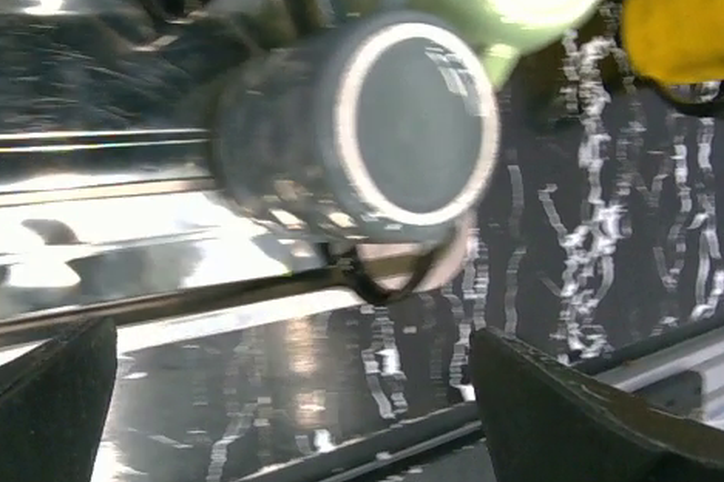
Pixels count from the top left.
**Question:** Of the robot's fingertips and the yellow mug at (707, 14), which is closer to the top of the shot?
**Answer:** the yellow mug at (707, 14)

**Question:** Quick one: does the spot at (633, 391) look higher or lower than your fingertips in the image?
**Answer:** lower

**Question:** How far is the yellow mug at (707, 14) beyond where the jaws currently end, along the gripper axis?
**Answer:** around 0.260 m

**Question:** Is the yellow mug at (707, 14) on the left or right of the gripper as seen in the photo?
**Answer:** right

